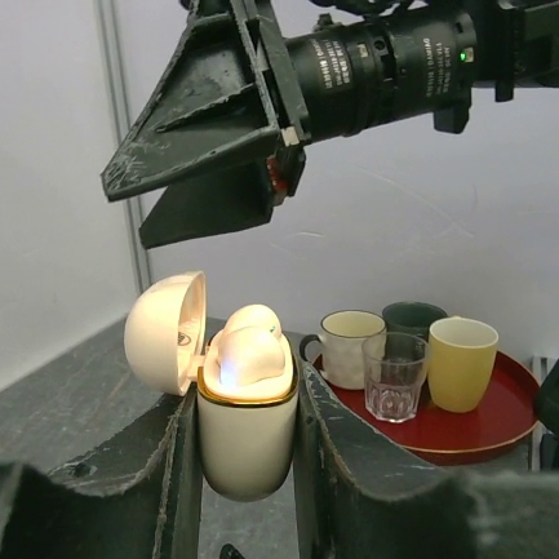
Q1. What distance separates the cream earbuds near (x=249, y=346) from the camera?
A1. 11.1 cm

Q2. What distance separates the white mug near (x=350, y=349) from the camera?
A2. 66.9 cm

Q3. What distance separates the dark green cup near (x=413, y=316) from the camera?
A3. 71.4 cm

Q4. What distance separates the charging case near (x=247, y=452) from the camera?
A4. 10.5 cm

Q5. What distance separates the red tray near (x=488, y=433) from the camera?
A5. 60.6 cm

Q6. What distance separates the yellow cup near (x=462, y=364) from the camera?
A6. 60.4 cm

